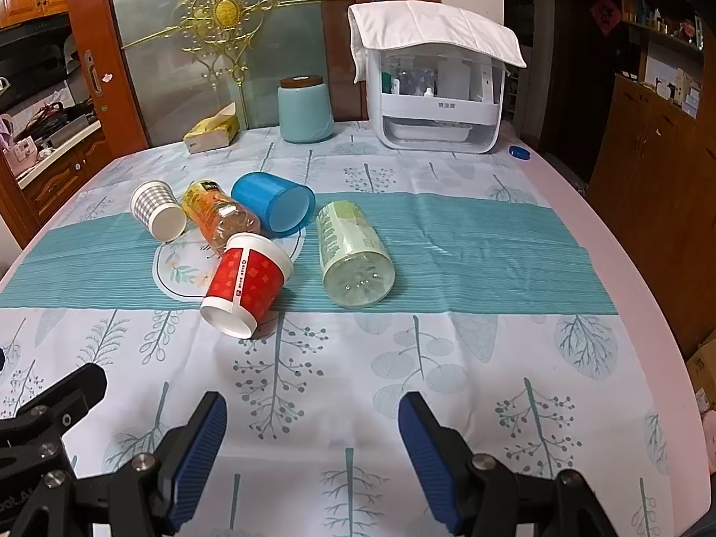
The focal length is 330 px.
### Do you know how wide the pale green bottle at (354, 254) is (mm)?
61 millimeters

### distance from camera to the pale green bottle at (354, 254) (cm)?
26.4 centimeters

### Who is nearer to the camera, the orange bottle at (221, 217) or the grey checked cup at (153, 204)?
the orange bottle

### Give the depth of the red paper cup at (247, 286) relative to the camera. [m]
0.269 meters

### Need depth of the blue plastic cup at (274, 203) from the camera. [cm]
35.3 centimeters

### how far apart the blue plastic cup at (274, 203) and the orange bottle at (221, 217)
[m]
0.063 meters

